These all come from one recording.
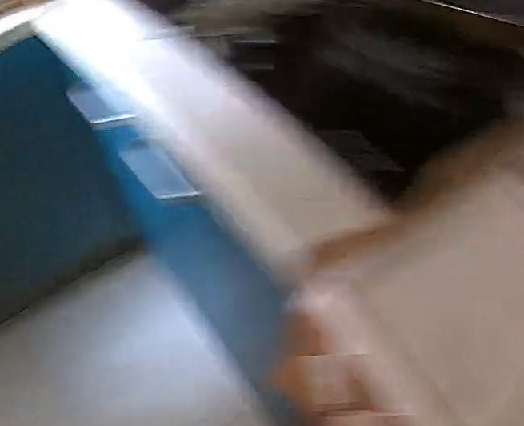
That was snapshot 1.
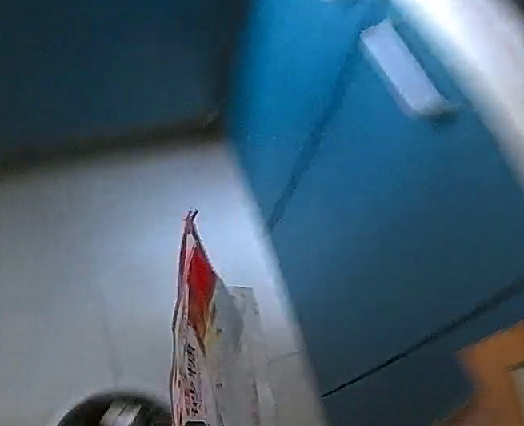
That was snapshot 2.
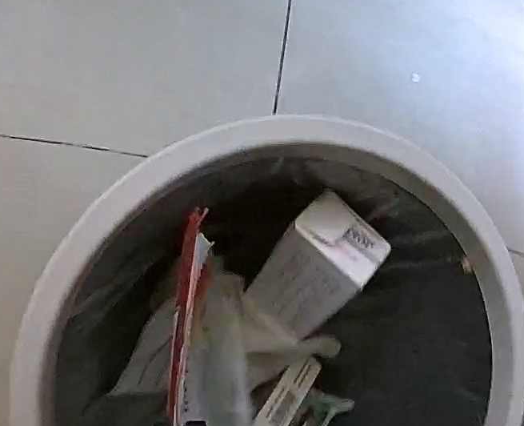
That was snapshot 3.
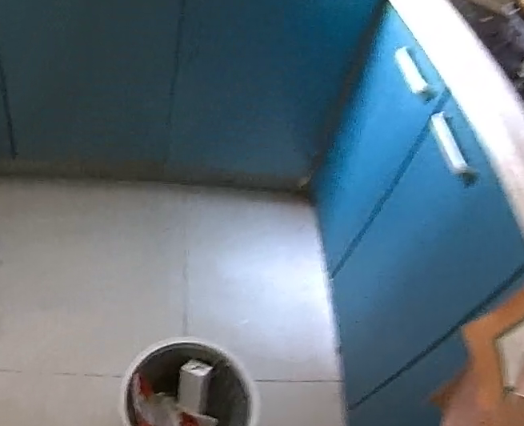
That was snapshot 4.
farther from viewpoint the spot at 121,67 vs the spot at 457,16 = the spot at 121,67
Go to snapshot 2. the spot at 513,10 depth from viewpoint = 450 millimeters
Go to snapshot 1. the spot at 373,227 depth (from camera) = 411 millimeters
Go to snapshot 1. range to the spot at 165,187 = 602 millimeters
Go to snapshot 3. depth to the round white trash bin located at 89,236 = 193 millimeters
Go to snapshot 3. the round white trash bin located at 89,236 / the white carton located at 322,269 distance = 120 millimeters
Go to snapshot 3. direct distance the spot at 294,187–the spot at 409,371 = 135 millimeters
